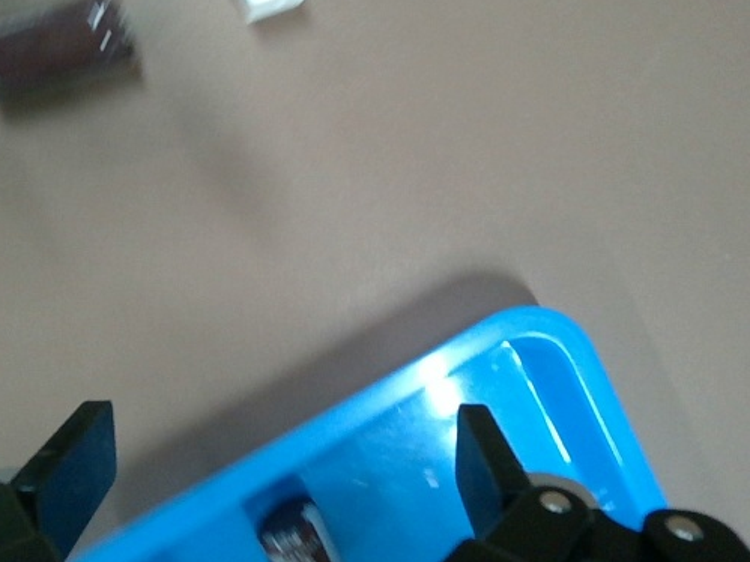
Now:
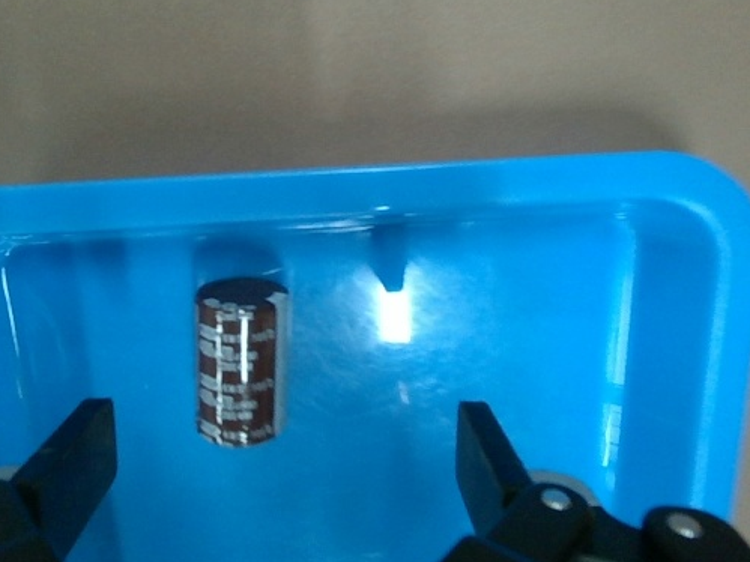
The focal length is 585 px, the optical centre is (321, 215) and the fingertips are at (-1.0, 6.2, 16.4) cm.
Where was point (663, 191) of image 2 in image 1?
[520, 331]
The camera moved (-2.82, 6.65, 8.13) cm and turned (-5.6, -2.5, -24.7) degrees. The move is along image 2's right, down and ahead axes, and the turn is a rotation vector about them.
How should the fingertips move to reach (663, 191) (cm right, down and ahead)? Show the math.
Match in image 1: (520, 331)
Lens distortion: small
Corrected for the turn = (520, 331) rotated by (5.6, 2.5, 24.7) degrees = (489, 352)
Parallax in x = 489 - 663 = -174 px
Pixels from centre = 489 - 321 = 168 px
Depth = (focal length * move right - pixels from centre * move ahead) / parallax = (585 * (-2.82) - 168 * 8.13) / (-174) = (-1649.7 - 1365.84) / (-174) = -3015.54 / (-174) = 17.3 cm
Right of the camera = (x - centre x) * depth / focal length = (663 - 321) * 17.3 / 585 = 10.1 cm
Down from the camera = (y - centre y) * depth / focal length = (191 - 215) * 17.3 / 585 = -0.7 cm
From the fingertips = (right, down, depth) - fingertips = (10.1, -0.7, 17.3) - (-1.0, 6.2, 16.4) = (11.1, -6.9, 0.9) cm
Would the fingertips close on that exact spot? no
